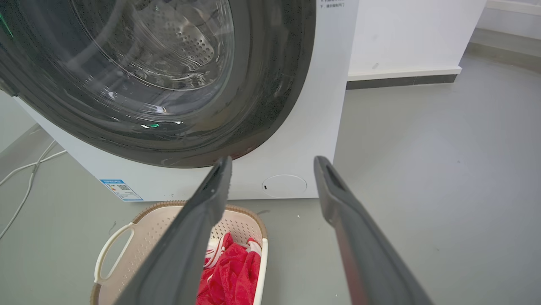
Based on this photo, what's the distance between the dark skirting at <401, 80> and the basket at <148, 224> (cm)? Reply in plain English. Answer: Roughly 107 cm.
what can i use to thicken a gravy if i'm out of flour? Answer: cornstarch mixed with cold water
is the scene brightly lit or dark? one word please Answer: bright
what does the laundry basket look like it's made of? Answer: plastic
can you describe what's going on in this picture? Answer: a front-loading washing machine with a big round door stands on a smooth grey floor. in front of it is a light-coloured basket with some red fabric inside, and two dark gripper fingers reach in from the bottom of the view.
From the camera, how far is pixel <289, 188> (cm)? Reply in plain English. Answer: 54 cm, roughly.
